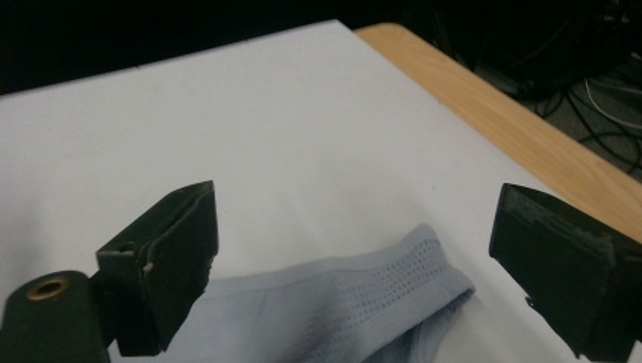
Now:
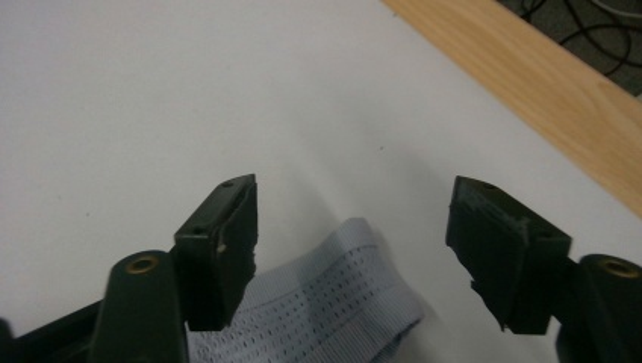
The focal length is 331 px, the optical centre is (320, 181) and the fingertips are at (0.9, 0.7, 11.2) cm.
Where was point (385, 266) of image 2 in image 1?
[444, 256]
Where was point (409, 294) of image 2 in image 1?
[459, 274]
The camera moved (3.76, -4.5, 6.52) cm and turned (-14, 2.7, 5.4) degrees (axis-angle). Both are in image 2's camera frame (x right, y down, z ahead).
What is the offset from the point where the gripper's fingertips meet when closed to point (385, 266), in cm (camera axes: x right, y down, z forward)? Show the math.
In image 1: (444, 256)
Lens distortion: small
Corrected for the turn = (444, 256) rotated by (14, -2.7, -5.4) degrees = (427, 163)
Shift in y = 163 − 266 = -103 px
Pixels from centre = 163 − 181 = -18 px
Depth = (focal length × move down − pixels from centre × move ahead) ÷ shift = (331 × (-4.5) − (-18) × 6.52) ÷ (-103) = (-1489.5 − (-117.36)) ÷ (-103) = -1372.14 ÷ (-103) = 13.3 cm
Right of the camera = (x − centre x) × depth ÷ focal length = (385 − 320) × 13.3 ÷ 331 = 2.6 cm
Down from the camera = (y − centre y) × depth ÷ focal length = (266 − 181) × 13.3 ÷ 331 = 3.4 cm
From the fingertips = (right, down, depth) − fingertips = (2.6, 3.4, 13.3) − (0.9, 0.7, 11.2) = (1.7, 2.7, 2.1) cm
Would closing now pinch that exact spot? no
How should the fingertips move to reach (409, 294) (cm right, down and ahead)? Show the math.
In image 1: (459, 274)
Lens distortion: small
Corrected for the turn = (459, 274) rotated by (14, -2.7, -5.4) degrees = (441, 178)
Shift in y = 178 − 294 = -116 px
Pixels from centre = 178 − 181 = -3 px
Depth = (focal length × move down − pixels from centre × move ahead) ÷ shift = (331 × (-4.5) − (-3) × 6.52) ÷ (-116) = (-1489.5 − (-19.56)) ÷ (-116) = -1469.94 ÷ (-116) = 12.7 cm
Right of the camera = (x − centre x) × depth ÷ focal length = (409 − 320) × 12.7 ÷ 331 = 3.4 cm
Down from the camera = (y − centre y) × depth ÷ focal length = (294 − 181) × 12.7 ÷ 331 = 4.3 cm
From the fingertips = (right, down, depth) − fingertips = (3.4, 4.3, 12.7) − (0.9, 0.7, 11.2) = (2.5, 3.6, 1.5) cm
Would closing now pinch that exact spot? no
